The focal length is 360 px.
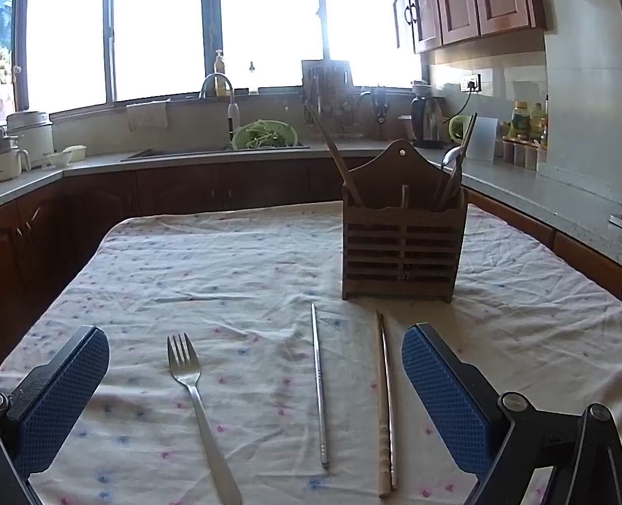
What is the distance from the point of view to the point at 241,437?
243mm

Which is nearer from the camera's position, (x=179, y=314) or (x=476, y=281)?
(x=179, y=314)

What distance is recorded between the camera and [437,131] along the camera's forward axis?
1.484 metres

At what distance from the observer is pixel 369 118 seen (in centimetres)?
176.6

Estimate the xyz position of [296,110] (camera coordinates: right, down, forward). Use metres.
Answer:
(-0.062, -0.757, 1.826)

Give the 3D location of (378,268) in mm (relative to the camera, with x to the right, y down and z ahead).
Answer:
(81, 20, 425)

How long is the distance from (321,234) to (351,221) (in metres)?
0.242

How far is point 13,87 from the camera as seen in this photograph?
1.526 meters

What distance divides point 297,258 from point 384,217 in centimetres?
19.1

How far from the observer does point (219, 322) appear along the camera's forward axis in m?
0.385

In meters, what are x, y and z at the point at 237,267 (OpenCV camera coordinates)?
(-0.108, 0.022, 0.520)

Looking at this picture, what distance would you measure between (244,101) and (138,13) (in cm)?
94.7

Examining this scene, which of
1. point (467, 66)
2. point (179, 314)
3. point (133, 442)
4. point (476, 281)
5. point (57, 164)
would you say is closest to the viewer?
point (133, 442)

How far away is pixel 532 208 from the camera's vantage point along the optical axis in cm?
66.0

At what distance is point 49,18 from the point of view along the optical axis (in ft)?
4.893

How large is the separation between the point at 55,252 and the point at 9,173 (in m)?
0.417

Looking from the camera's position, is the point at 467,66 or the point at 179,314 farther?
the point at 467,66

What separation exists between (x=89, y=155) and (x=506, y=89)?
7.254 ft

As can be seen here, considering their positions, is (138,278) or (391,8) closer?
(138,278)

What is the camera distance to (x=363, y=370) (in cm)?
31.8

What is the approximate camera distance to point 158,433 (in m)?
0.234

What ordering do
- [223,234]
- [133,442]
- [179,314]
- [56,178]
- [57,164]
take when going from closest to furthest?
[133,442]
[179,314]
[223,234]
[56,178]
[57,164]

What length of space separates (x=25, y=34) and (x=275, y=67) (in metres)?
1.741
